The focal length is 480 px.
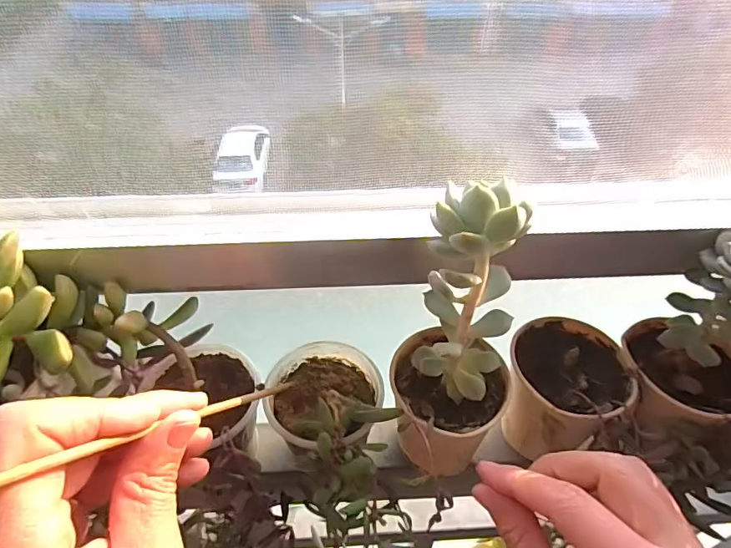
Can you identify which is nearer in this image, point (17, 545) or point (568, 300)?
point (17, 545)

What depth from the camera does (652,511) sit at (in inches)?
7.81

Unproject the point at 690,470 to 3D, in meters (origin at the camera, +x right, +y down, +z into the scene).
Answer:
(0.206, 0.125, 0.306)

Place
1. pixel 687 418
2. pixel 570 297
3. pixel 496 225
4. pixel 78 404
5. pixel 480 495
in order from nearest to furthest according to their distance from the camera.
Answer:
pixel 78 404
pixel 496 225
pixel 480 495
pixel 687 418
pixel 570 297

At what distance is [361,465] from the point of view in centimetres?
25.5

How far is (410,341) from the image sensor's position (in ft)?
1.005

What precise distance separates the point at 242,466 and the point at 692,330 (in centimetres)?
26.5

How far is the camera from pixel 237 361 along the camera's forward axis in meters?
0.302

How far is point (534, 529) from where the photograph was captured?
0.218 metres

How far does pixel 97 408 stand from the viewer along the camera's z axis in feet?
0.500

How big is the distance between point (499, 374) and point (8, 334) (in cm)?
25.8

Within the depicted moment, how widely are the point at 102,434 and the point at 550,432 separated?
0.246 m

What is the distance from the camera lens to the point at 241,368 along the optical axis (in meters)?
0.301

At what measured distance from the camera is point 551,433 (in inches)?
11.52

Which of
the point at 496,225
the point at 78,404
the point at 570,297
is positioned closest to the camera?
the point at 78,404

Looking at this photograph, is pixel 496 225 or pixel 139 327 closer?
pixel 496 225

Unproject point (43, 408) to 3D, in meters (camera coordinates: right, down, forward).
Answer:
(-0.094, 0.039, 0.141)

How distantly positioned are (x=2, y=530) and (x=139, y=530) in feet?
0.139

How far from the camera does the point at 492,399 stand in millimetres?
284

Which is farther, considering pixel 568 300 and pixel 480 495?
pixel 568 300

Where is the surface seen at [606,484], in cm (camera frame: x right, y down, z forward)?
(10.5, 9.2, 20.9)

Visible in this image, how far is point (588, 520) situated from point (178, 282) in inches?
9.19
